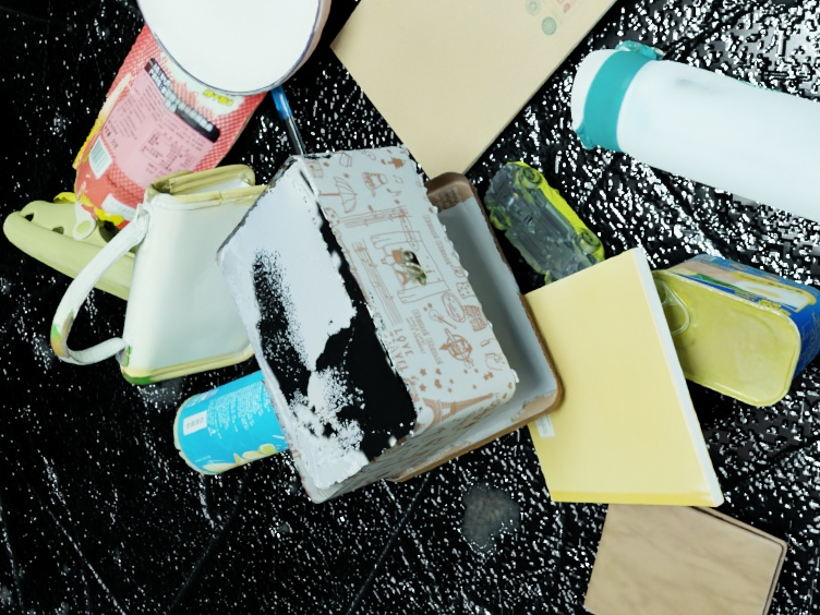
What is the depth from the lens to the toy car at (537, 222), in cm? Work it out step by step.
Edges: (496, 172), (583, 269)
Physical size across the line of sight ≈ 8.8 cm
Size in the image = sqrt((583 - 496)^2 + (269 - 172)^2) = 130 px
Focal length ≈ 1000 px
Distance = focal length * physical size / size in the image = 1000 * 8.8 / 130 = 67.7 cm
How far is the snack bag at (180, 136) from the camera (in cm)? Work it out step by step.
Edges: (189, 75), (105, 221)
Physical size across the line of sight ≈ 13.8 cm
Size in the image = sqrt((189 - 105)^2 + (221 - 75)^2) = 168 px
Distance = focal length * physical size / size in the image = 1000 * 13.8 / 168 = 82.1 cm
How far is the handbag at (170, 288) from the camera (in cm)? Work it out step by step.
Edges: (161, 178), (159, 381)
Physical size across the line of sight ≈ 15.5 cm
Size in the image = sqrt((161 - 159)^2 + (381 - 178)^2) = 203 px
Distance = focal length * physical size / size in the image = 1000 * 15.5 / 203 = 76.4 cm
